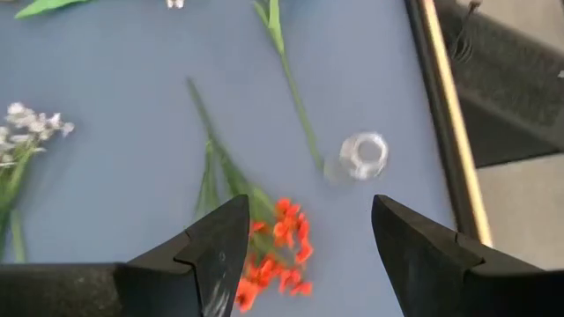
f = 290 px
point x=406, y=257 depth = 8.0 cm
distance camera to point x=469, y=173 = 40.0 cm
point x=42, y=75 to point x=45, y=93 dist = 2.9 cm
distance from camera to point x=271, y=202 = 39.7 cm
point x=42, y=75 depth (from camera) = 41.3 cm
